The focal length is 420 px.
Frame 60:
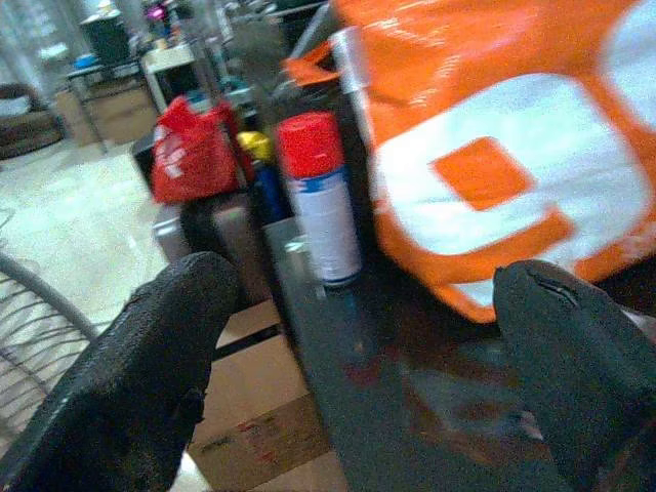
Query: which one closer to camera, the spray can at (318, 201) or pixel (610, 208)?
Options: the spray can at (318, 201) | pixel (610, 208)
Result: pixel (610, 208)
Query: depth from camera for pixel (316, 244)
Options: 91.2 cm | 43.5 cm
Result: 43.5 cm
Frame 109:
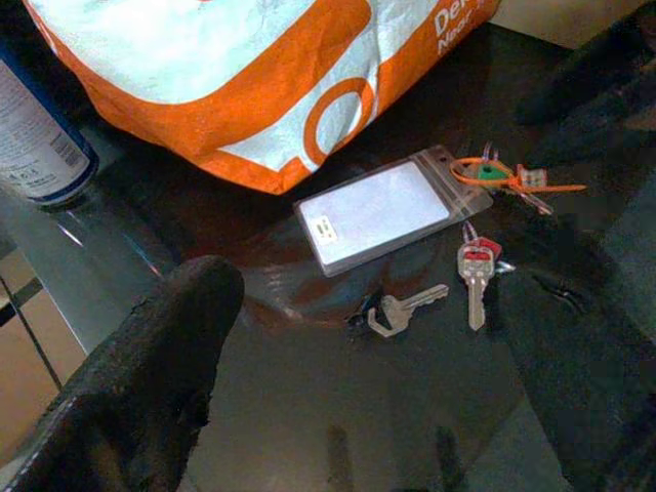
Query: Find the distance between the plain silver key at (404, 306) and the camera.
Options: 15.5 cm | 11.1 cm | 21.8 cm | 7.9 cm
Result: 21.8 cm
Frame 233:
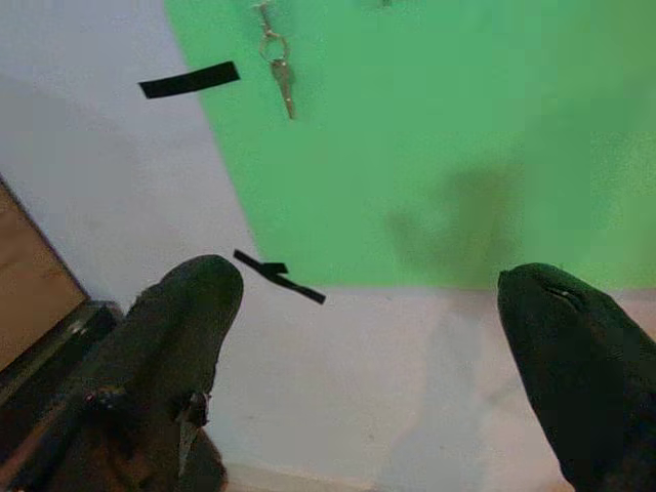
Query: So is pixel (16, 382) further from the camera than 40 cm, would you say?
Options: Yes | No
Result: Yes
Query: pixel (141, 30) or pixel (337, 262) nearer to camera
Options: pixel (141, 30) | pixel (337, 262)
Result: pixel (141, 30)
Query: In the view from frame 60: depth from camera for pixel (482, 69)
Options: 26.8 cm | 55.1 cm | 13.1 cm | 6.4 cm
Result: 26.8 cm
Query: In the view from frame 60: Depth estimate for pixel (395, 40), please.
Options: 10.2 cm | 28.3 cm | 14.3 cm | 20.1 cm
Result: 28.3 cm
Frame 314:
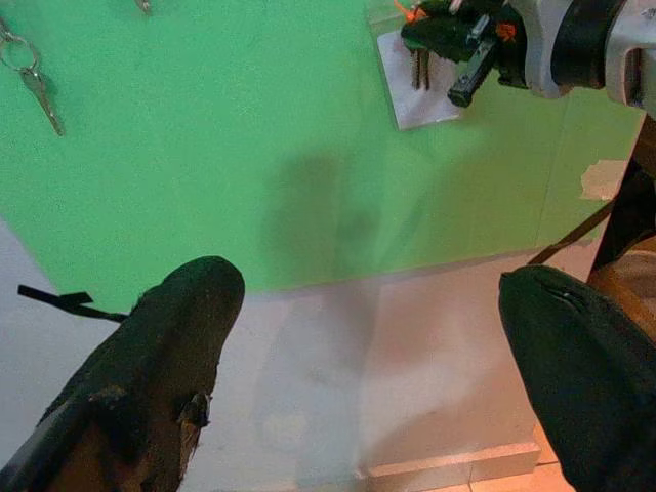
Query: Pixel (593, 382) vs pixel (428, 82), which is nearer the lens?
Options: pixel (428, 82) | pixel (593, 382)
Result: pixel (593, 382)
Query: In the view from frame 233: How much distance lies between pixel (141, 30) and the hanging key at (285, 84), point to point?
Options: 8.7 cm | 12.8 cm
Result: 12.8 cm
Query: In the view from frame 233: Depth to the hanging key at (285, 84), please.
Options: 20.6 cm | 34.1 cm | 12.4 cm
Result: 34.1 cm
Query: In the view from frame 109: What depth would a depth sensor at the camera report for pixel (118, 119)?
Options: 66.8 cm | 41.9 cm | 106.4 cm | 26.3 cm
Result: 26.3 cm
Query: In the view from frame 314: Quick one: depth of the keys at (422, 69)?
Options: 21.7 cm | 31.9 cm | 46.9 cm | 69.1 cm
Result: 31.9 cm
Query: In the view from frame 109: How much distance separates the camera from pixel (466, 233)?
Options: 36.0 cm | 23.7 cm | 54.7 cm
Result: 23.7 cm
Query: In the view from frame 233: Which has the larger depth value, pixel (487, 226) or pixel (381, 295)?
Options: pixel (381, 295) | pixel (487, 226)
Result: pixel (381, 295)
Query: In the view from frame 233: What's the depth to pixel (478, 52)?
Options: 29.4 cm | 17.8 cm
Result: 29.4 cm
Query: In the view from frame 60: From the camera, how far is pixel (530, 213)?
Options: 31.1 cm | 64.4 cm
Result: 31.1 cm
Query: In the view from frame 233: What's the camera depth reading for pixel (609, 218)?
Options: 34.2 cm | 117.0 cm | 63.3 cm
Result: 34.2 cm
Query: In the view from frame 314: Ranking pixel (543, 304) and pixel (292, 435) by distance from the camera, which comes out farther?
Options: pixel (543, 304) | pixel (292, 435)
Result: pixel (292, 435)
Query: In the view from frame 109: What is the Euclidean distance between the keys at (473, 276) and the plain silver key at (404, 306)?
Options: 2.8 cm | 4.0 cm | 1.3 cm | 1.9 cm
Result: 4.0 cm
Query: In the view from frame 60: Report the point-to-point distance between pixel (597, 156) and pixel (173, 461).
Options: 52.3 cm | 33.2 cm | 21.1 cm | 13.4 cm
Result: 33.2 cm
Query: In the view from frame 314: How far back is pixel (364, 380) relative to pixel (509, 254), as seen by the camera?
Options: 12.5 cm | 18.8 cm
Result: 12.5 cm
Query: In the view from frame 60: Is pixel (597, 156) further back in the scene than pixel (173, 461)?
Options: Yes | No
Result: Yes
